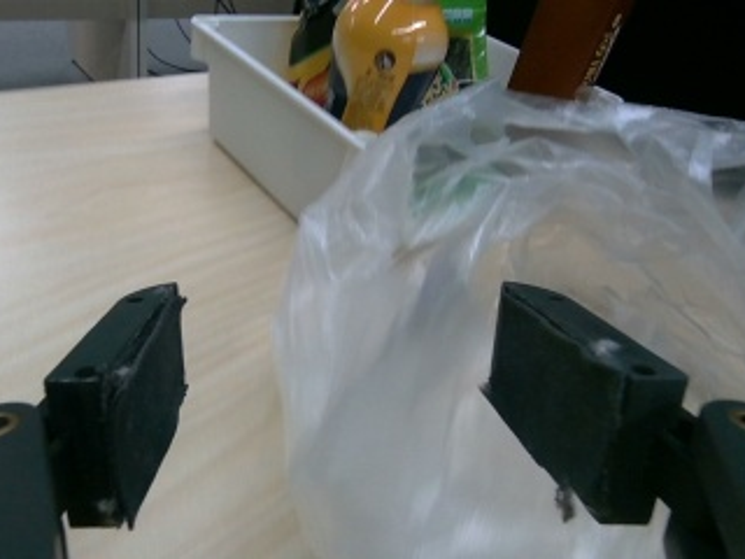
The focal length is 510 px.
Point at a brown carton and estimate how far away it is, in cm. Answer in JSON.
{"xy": [566, 38], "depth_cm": 35.5}
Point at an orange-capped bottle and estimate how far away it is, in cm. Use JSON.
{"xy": [382, 52], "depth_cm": 24.8}
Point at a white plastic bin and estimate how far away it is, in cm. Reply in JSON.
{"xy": [266, 110], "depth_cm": 31.3}
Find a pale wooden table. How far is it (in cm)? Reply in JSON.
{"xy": [5, 222], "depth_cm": 27.9}
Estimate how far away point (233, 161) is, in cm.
37.4
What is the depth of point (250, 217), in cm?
32.8
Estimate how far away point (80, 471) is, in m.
0.07
